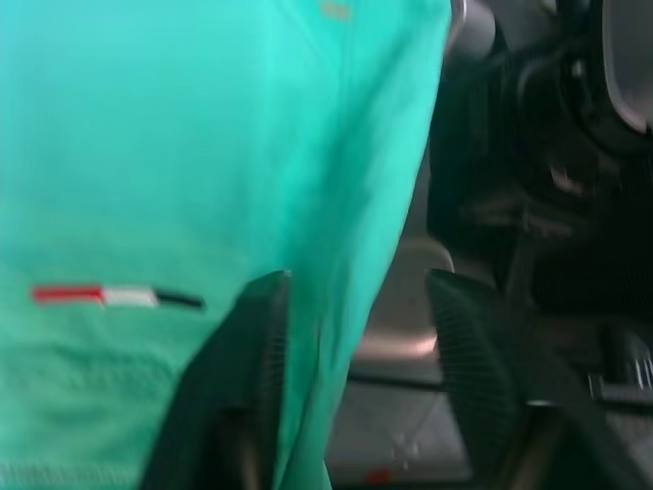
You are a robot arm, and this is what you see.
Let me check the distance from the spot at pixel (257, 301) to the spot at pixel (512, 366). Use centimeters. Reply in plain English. Measured in 3D, the distance from the spot at pixel (257, 301) to the spot at pixel (512, 366) is 5 cm.
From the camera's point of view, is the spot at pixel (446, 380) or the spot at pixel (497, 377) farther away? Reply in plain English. Between the spot at pixel (497, 377) and the spot at pixel (446, 380), the greater distance from the camera belongs to the spot at pixel (446, 380).
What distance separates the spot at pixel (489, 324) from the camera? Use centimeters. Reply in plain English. From the viewpoint of this photo, the spot at pixel (489, 324) is 7 cm away.
